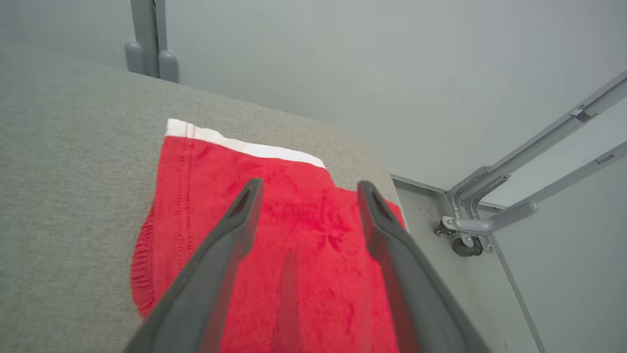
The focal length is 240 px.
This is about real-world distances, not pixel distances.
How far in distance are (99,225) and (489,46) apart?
2.431 feet

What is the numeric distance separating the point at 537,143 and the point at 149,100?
102.1 cm

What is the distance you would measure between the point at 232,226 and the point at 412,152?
817mm

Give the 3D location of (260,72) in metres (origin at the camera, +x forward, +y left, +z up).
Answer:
(0.560, 0.120, 0.236)

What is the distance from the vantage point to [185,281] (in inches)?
2.42

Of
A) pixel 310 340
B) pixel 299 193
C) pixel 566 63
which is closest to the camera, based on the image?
pixel 310 340

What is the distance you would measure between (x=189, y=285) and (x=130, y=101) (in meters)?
0.27

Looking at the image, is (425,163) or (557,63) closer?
(557,63)

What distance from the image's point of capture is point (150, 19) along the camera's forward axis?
0.46m

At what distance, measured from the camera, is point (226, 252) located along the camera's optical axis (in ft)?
0.23

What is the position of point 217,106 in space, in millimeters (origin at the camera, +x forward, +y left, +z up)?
(297, 117, 83)

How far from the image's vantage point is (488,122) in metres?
0.71

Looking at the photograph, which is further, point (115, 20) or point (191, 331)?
point (115, 20)

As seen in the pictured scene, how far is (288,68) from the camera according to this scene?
555mm

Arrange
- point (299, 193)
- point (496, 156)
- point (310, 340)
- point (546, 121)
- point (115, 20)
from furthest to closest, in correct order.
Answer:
point (496, 156)
point (546, 121)
point (115, 20)
point (299, 193)
point (310, 340)

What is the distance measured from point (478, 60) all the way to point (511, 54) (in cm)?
7.8

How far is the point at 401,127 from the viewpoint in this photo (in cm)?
71.4

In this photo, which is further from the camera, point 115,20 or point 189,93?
point 115,20

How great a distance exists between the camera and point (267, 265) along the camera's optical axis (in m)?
0.18

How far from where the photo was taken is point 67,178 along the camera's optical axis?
17.5 centimetres

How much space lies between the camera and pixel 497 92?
0.63 m

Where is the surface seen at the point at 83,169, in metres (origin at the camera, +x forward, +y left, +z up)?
(0.184, 0.182, 0.003)

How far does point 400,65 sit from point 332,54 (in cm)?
16.7
